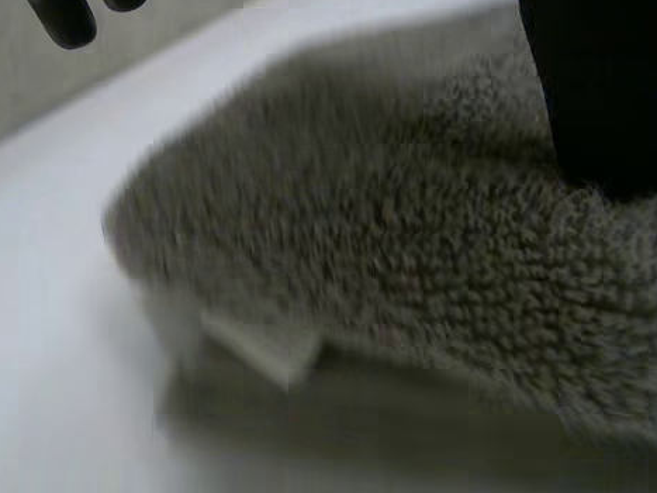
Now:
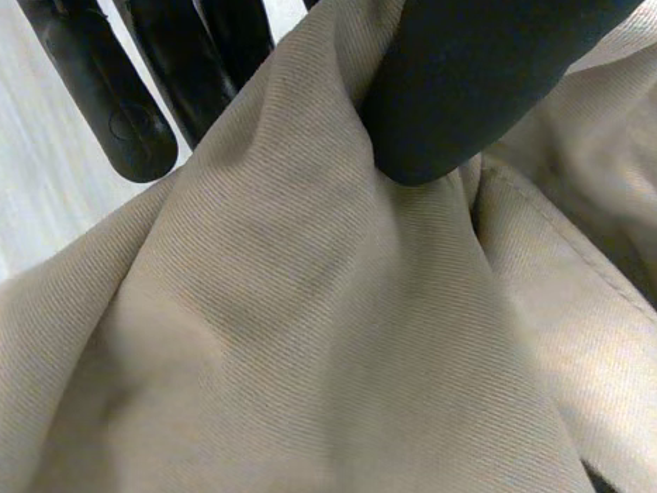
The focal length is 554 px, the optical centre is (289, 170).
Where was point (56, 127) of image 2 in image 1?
out of view
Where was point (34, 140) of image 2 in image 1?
out of view
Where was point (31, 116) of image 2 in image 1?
out of view
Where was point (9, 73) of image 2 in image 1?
out of view
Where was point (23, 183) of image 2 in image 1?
out of view
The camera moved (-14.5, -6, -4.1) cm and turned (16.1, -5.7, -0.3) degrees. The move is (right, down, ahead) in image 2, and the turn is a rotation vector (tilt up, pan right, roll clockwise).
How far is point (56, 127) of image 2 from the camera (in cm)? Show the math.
Match in image 1: out of view, so can't triangulate
Depth by eye ≈ 58.6 cm
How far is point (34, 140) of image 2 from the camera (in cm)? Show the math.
Match in image 1: out of view, so can't triangulate
Depth by eye ≈ 57.4 cm
